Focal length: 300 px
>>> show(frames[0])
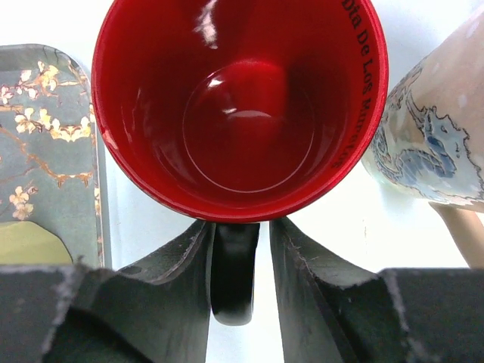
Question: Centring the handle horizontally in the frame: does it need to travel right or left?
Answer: Left.

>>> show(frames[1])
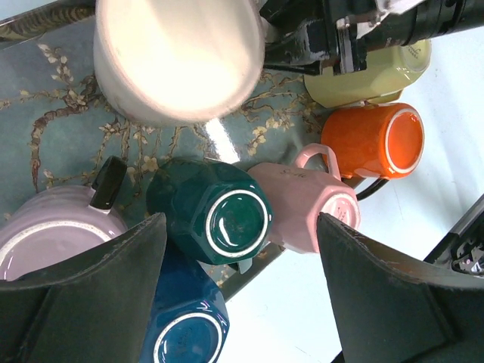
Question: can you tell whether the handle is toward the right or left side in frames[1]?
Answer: Left.

